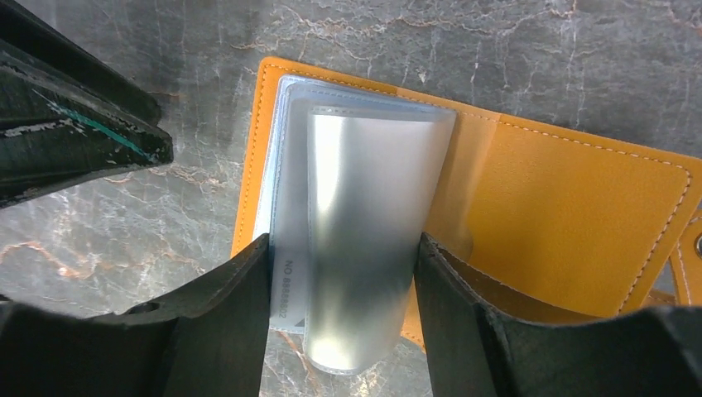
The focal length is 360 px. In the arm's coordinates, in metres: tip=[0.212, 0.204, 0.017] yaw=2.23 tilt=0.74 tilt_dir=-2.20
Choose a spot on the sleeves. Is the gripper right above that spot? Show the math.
Sleeves: at (372, 215)
Where the gripper would land: (345, 239)
Gap right in the image ~ 0.017 m
Gap up in the image ~ 0.017 m
Image right, in the arm's axes = (cos(yaw), sin(yaw)) = (cos(2.23), sin(2.23)) = (-0.612, 0.790)
Image up, in the arm's axes = (-sin(yaw), cos(yaw)) = (-0.790, -0.612)
Move = gap right * image right + gap up * image up = 0.017 * (-0.612, 0.790) + 0.017 * (-0.790, -0.612) = (-0.024, 0.003) m
Goal = tip + move = (0.212, 0.204) + (-0.024, 0.003) = (0.188, 0.207) m
Length of the move = sqrt((-0.024)**2 + 0.003**2) = 0.024 m
Lined up (within 0.02 m)? 0.024 >= 0.02, so no
